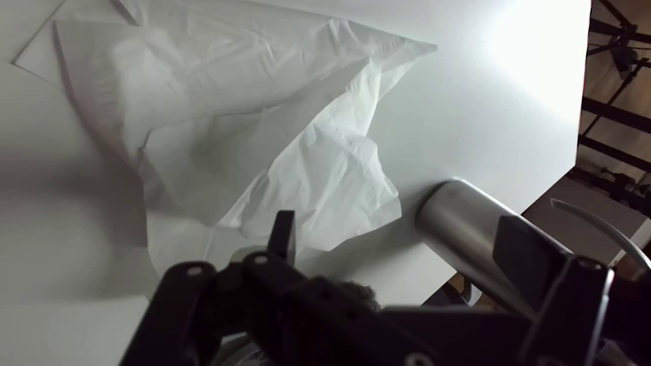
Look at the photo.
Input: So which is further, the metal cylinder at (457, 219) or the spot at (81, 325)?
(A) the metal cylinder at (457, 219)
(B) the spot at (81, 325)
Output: A
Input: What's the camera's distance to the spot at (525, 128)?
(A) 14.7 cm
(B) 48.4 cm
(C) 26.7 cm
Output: B
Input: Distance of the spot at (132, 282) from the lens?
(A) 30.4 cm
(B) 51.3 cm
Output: A
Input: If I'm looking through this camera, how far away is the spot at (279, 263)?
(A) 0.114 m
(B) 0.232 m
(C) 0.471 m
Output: A
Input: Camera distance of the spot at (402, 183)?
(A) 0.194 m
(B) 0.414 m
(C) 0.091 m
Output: B
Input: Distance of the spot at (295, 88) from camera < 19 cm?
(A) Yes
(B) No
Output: B
